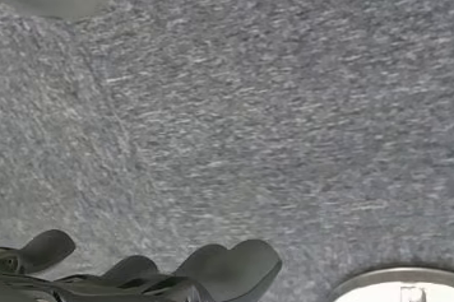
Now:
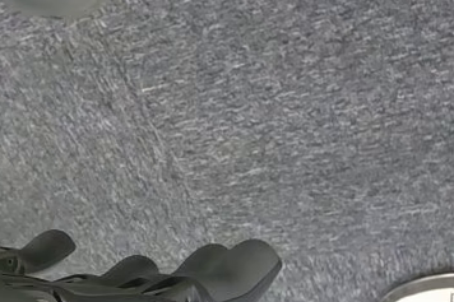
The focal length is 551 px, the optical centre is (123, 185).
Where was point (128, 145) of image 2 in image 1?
[93, 135]
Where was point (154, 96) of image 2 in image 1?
[119, 87]
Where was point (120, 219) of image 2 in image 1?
[85, 207]
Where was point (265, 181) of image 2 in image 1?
[225, 174]
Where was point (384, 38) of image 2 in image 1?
[339, 40]
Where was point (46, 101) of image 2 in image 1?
[13, 88]
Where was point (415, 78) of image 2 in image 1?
[367, 79]
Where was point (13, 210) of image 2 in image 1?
out of view
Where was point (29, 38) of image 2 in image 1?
out of view
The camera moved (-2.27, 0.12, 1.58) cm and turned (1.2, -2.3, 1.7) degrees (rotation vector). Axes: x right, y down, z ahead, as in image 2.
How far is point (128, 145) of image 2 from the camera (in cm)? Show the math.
In image 1: (93, 135)
Lens distortion: small
With the camera's turn undone = (93, 135) rotated by (-1.2, 2.3, -1.7) degrees = (114, 147)
Parallax in x = 114 - 128 = -14 px
Pixels from centre = 114 - 123 = -9 px
Depth = (focal length * move right - pixels from centre * move ahead) / parallax = (551 * (-2.27) - (-9) * 1.58) / (-14) = (-1250.77 - (-14.22)) / (-14) = -1236.55 / (-14) = 88.3 cm
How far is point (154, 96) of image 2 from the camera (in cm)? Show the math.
In image 1: (119, 87)
Lens distortion: small
With the camera's turn undone = (119, 87) rotated by (-1.2, 2.3, -1.7) degrees = (138, 99)
Parallax in x = 138 - 154 = -16 px
Pixels from centre = 138 - 123 = 15 px
Depth = (focal length * move right - pixels from centre * move ahead) / parallax = (551 * (-2.27) - 15 * 1.58) / (-16) = (-1250.77 - 23.7) / (-16) = -1274.47 / (-16) = 79.7 cm
